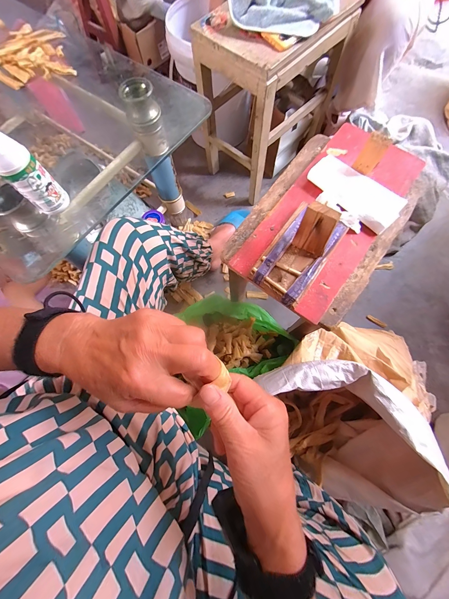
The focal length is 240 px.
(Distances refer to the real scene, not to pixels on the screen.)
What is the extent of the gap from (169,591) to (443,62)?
2066 mm

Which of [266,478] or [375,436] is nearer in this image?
[266,478]

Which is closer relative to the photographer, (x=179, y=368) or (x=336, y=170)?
(x=179, y=368)

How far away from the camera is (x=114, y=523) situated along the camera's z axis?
227 millimetres

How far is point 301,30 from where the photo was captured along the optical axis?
1.728 feet

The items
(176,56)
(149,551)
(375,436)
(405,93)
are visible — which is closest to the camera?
(149,551)

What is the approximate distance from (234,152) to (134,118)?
355mm

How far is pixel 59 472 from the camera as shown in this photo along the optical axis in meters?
0.218

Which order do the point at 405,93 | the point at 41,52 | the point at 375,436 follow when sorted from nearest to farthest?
1. the point at 375,436
2. the point at 41,52
3. the point at 405,93

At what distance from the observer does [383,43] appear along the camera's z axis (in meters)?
0.606

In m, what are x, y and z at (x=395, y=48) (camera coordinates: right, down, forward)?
(0.441, -0.647, 0.618)

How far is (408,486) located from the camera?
39.2 centimetres

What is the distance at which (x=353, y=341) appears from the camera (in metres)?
0.538

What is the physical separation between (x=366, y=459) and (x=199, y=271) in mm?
574

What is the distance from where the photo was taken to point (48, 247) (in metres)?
0.394

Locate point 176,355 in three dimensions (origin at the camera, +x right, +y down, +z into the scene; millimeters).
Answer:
(-37, 43, 186)

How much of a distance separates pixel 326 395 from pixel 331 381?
16.8cm

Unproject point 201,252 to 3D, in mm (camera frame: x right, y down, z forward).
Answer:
(-65, -133, 675)

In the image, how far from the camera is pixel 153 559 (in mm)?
230

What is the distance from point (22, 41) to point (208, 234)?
0.628 metres

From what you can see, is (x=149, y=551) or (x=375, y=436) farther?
(x=375, y=436)

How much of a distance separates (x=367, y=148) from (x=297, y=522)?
482 millimetres

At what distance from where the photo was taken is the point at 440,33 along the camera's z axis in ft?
4.059
